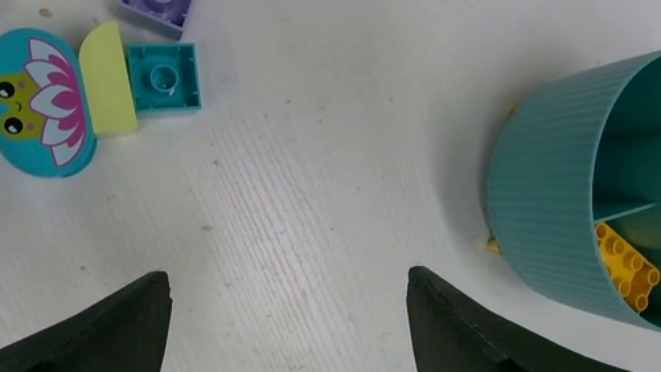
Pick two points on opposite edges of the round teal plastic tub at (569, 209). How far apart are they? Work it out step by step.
Physical size ≈ 13.1 cm
Edges: (604, 65), (604, 317)
Size in the image = 317 − 65 = 252 px
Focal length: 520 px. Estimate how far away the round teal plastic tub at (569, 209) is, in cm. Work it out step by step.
Depth = focal length × physical size ÷ size in the image = 520 × 13.1 ÷ 252 = 27.0 cm
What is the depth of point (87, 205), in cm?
25.9
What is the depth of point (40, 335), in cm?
9.6
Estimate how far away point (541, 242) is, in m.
0.28
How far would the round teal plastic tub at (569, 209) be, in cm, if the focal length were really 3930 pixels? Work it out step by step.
Depth = focal length × physical size ÷ size in the image = 3930 × 13.1 ÷ 252 = 204.3 cm
